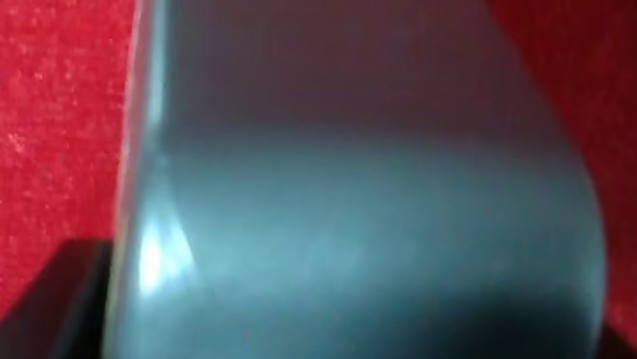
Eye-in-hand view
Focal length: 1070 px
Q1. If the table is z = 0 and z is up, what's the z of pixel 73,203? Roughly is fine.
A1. Approx. 0 cm.

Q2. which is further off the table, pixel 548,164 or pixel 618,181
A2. Pixel 548,164.

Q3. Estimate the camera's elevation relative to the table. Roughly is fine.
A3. Approx. 16 cm.

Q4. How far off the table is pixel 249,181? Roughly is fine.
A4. Approx. 10 cm.

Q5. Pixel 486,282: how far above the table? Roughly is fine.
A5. Approx. 10 cm.

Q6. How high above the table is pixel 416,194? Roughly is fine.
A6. Approx. 10 cm.

